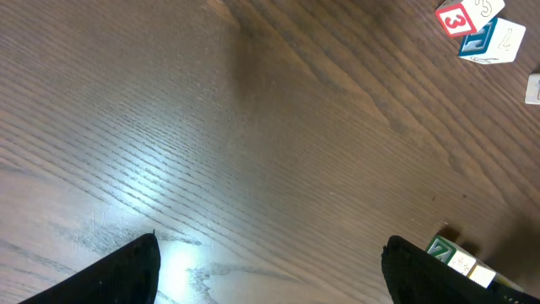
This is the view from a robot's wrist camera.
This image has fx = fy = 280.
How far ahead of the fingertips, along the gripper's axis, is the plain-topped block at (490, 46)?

17.8 cm

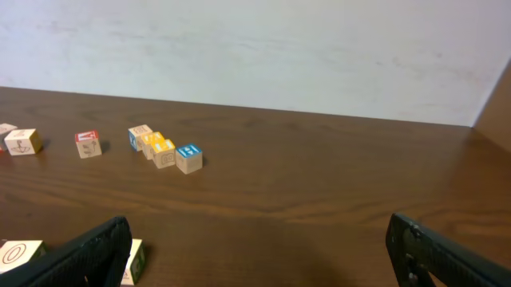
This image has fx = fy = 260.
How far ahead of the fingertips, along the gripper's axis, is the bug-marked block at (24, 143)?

26.9 cm

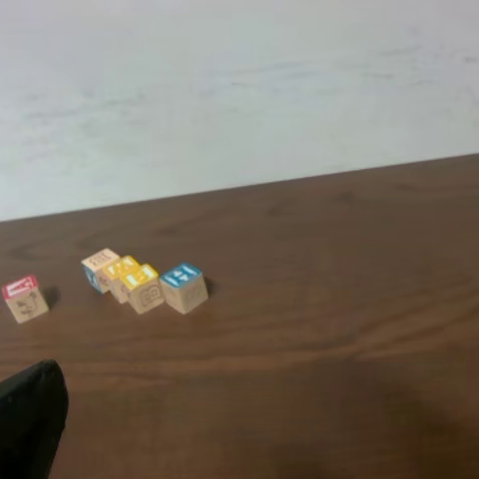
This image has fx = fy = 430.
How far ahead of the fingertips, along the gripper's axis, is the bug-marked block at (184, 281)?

25.9 cm

